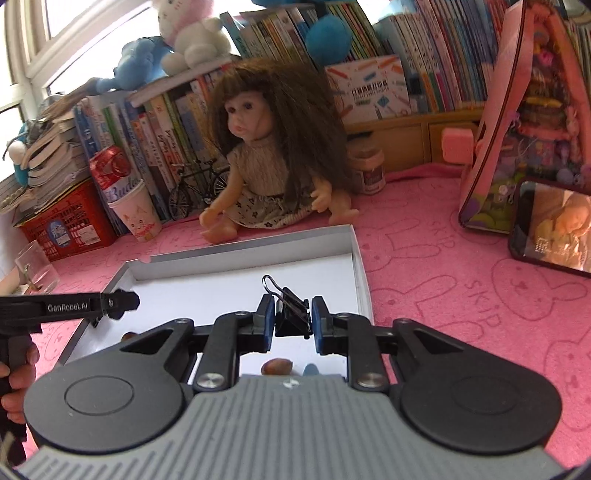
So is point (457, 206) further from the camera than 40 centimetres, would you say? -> nope
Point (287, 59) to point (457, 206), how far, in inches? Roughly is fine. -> approximately 14 inches
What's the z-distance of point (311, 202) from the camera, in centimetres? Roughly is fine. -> approximately 35 centimetres
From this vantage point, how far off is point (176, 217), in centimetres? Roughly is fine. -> approximately 50 centimetres
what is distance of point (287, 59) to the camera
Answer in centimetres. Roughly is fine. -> approximately 40 centimetres
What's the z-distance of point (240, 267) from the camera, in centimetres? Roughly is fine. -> approximately 31 centimetres
